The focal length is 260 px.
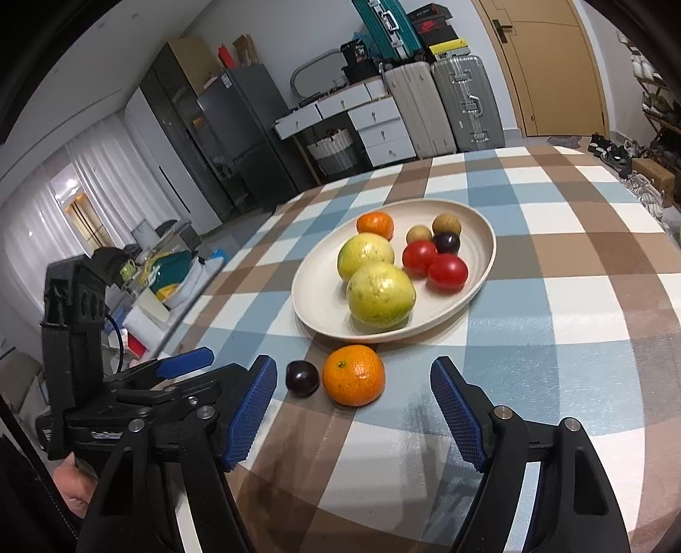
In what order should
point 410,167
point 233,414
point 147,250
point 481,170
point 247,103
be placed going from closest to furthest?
point 233,414, point 481,170, point 410,167, point 147,250, point 247,103

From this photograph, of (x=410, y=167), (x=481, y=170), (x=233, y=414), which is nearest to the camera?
(x=233, y=414)

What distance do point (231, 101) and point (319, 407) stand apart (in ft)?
9.759

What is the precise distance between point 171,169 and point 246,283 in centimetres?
403.7

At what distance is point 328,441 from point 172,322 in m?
0.795

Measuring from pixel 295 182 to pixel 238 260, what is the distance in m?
2.345

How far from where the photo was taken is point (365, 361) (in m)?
0.169

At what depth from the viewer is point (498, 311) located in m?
0.185

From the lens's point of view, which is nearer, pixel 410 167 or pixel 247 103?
pixel 410 167

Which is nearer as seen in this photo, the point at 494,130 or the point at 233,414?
the point at 233,414

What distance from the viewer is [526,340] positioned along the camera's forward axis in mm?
157

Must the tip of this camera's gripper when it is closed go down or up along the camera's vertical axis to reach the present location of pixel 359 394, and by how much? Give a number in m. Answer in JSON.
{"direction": "down", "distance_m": 0.028}

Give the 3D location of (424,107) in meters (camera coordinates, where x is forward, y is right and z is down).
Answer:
(1.494, 0.515, -1.356)

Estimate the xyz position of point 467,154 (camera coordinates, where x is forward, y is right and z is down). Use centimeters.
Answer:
(45.5, 24.1, -29.5)

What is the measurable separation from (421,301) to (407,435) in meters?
0.116

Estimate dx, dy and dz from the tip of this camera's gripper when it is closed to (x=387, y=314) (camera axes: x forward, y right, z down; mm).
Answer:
(59, 24, -22)

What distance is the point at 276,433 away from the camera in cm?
18.6

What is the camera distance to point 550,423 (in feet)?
0.360

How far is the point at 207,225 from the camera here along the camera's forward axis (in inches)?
139.51

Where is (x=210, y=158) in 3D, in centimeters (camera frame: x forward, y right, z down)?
(284.6, -195.6, -187.5)

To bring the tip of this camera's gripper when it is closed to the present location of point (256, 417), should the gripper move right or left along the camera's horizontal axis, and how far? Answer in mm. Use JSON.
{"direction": "left", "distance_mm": 38}

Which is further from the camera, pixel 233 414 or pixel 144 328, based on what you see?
pixel 144 328

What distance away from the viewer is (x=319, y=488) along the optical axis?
14.0 cm

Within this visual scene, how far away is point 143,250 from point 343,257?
1.788 m

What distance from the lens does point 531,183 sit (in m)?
0.295

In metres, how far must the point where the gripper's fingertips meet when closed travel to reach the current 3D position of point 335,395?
0.051

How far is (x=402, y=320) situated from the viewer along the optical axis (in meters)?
0.211
